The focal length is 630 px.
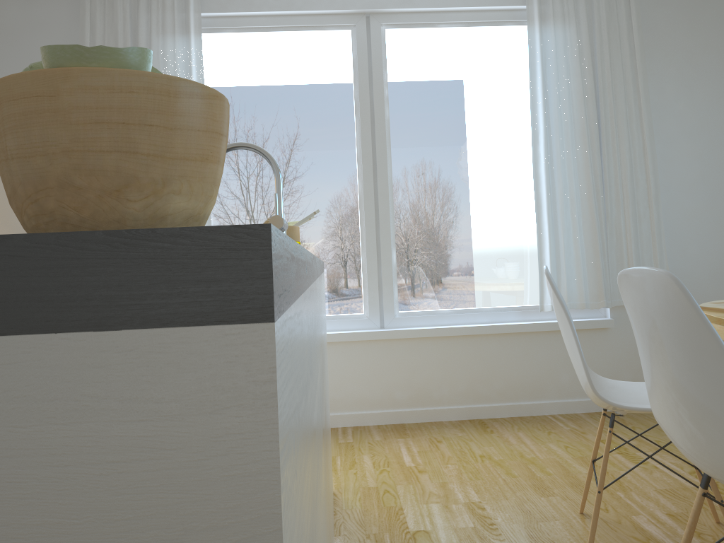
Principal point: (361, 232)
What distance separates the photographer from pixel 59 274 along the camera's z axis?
25 centimetres

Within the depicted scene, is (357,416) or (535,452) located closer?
(535,452)

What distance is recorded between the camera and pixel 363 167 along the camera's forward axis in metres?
3.77

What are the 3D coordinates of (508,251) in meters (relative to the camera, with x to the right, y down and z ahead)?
(0.89, 0.12, 3.83)

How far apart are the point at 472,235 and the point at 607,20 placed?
5.00 ft

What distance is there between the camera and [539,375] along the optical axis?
3.70m

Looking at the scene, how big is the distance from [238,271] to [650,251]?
388cm

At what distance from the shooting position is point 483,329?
365 centimetres

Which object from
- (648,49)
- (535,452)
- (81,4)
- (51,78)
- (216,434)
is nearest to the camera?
(216,434)

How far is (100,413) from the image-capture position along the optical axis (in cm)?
25

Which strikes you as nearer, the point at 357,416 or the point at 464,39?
the point at 357,416

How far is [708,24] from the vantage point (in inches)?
152

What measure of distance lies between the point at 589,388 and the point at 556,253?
1.86 metres

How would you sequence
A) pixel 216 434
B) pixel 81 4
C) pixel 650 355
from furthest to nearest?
pixel 81 4
pixel 650 355
pixel 216 434

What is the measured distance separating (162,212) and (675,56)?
13.4 ft

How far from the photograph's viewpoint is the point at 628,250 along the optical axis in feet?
12.1

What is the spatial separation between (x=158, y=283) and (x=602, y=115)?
152 inches

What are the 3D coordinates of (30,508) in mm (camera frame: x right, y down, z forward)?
(-128, 107, 242)

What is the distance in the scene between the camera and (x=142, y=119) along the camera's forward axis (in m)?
0.49

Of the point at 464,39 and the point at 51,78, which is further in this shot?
the point at 464,39

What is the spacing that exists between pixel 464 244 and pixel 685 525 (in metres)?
1.98

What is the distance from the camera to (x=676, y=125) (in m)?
3.83

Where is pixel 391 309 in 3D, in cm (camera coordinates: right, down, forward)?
(18, 46, 374)
